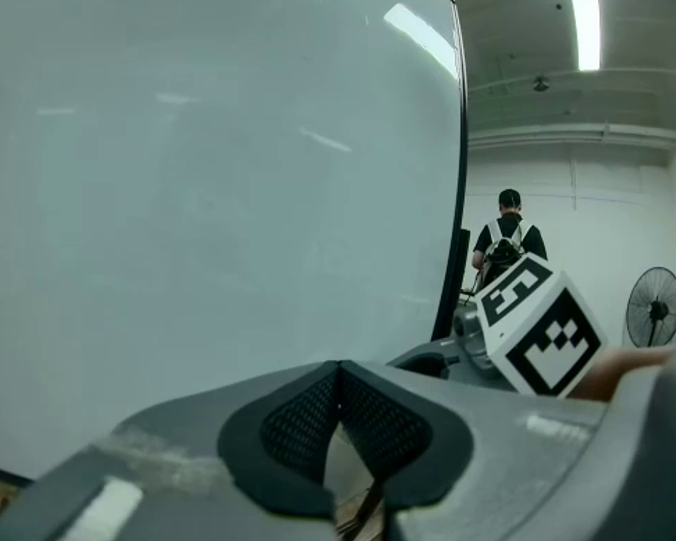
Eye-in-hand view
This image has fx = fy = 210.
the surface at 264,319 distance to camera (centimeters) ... 16
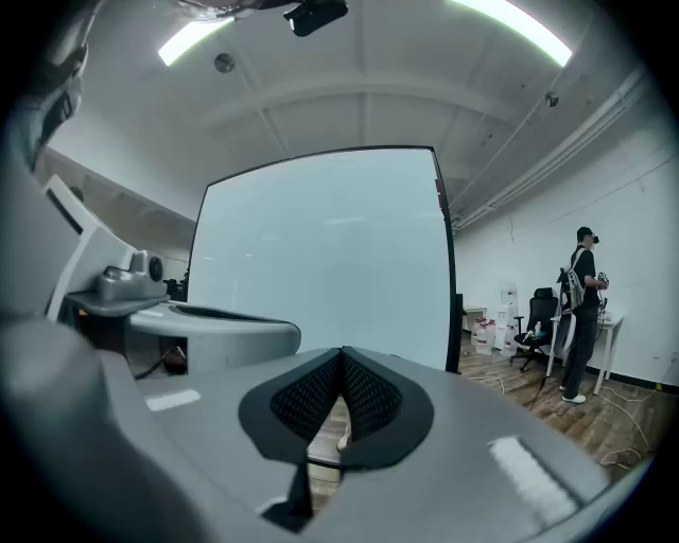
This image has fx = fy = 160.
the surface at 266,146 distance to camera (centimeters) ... 235
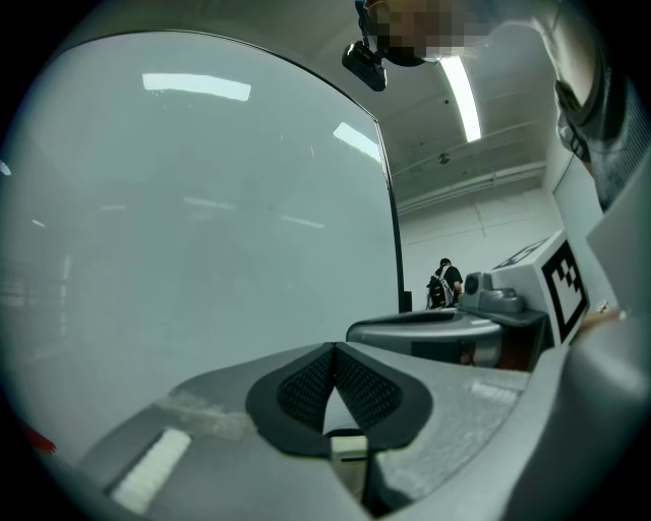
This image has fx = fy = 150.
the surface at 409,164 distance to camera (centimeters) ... 251
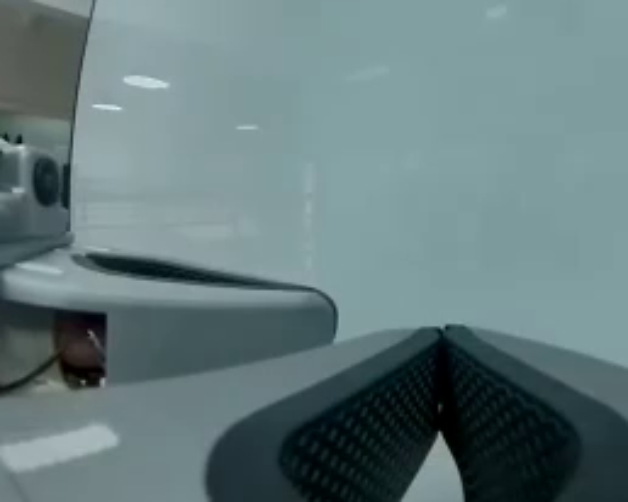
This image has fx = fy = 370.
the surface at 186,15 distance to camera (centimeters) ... 37
